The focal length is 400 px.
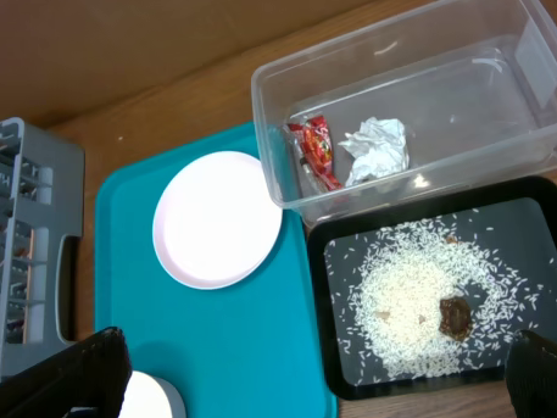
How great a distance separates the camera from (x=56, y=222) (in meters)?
0.595

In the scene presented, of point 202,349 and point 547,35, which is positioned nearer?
point 547,35

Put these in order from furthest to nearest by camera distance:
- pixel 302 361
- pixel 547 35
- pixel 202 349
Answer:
pixel 202 349, pixel 302 361, pixel 547 35

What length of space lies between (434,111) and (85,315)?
1.786ft

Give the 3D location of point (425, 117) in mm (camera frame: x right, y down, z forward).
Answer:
(185, -115, 479)

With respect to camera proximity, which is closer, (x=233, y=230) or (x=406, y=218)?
(x=406, y=218)

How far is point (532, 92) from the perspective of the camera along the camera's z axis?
0.419 meters

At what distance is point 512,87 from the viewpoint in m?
0.451

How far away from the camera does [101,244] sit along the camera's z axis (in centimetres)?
59.3

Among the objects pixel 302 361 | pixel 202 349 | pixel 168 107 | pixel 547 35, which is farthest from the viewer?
pixel 168 107

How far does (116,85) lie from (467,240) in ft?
1.914

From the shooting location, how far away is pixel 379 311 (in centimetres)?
43.0

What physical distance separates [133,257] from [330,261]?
28.6cm

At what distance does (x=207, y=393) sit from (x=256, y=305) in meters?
0.115

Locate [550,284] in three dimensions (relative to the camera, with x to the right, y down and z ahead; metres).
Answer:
(0.276, 0.077, 0.376)

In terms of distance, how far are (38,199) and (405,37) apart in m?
0.541

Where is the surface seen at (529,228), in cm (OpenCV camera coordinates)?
(26.9, 2.1, 39.9)

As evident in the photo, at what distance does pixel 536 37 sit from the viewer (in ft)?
1.243

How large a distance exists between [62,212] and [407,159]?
496 mm

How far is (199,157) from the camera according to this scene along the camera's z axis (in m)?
0.590

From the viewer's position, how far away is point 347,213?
17.76 inches

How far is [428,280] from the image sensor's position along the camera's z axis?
1.377ft

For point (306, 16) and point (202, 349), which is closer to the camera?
point (202, 349)
